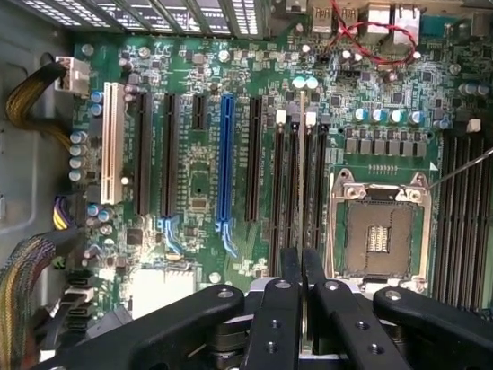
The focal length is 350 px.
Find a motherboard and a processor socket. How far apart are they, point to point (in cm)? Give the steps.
Motherboard: at (195, 163), depth ≈ 25.8 cm
Processor socket: at (379, 240), depth ≈ 26.1 cm
Difference in the image plane ≈ 14.7 cm
Depth difference = 26.1 - 25.8 = 0.3 cm
Straight-line distance = sqrt(difference in the image plane^2 + depth difference^2) = sqrt(14.7^2 + 0.3^2) = 14.7 cm
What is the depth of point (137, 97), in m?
0.245
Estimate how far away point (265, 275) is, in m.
0.262
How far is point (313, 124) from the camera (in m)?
0.241
